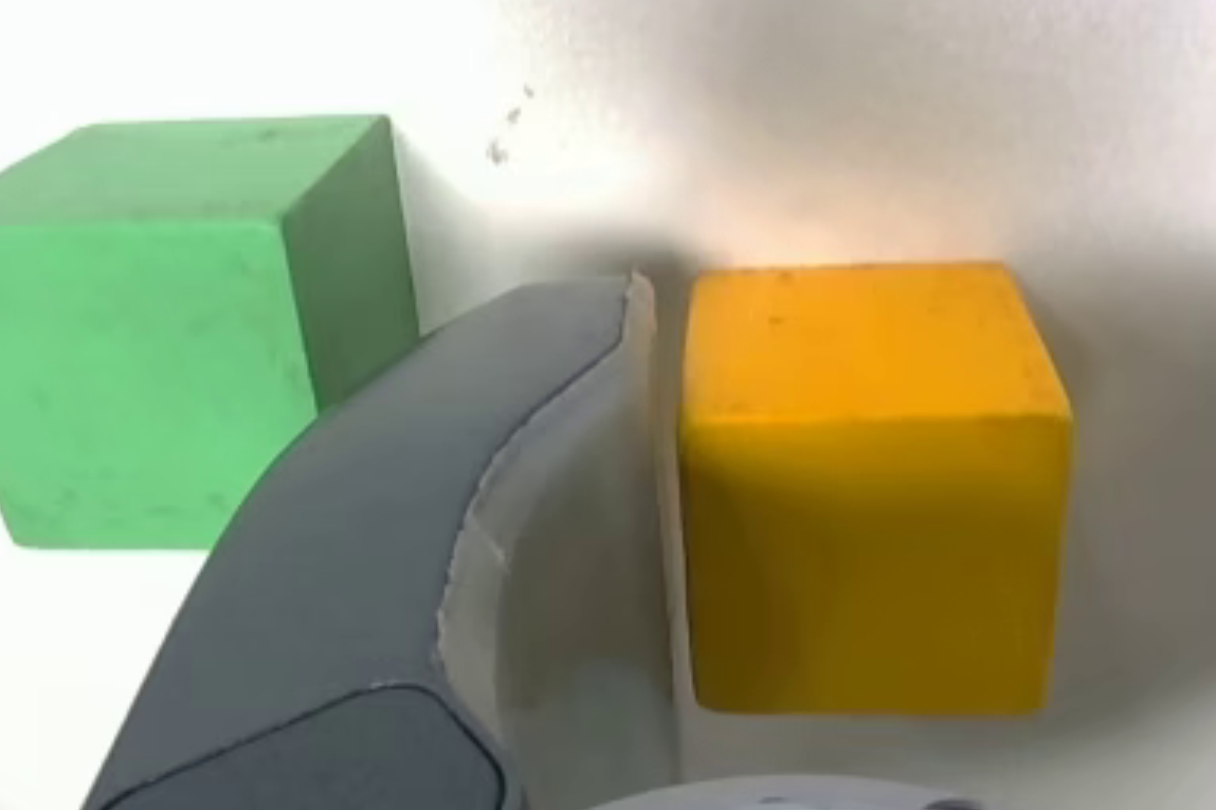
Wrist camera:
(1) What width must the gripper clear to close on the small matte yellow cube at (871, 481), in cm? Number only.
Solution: 3.9
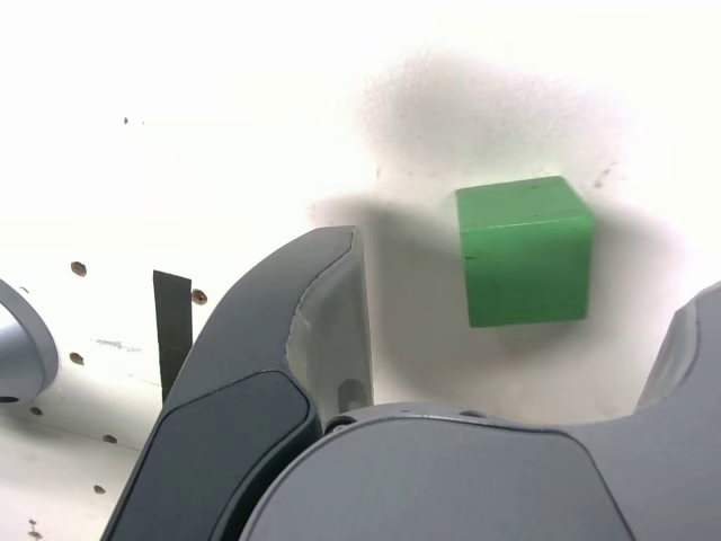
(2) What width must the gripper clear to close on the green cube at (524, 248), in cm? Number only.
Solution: 3.9
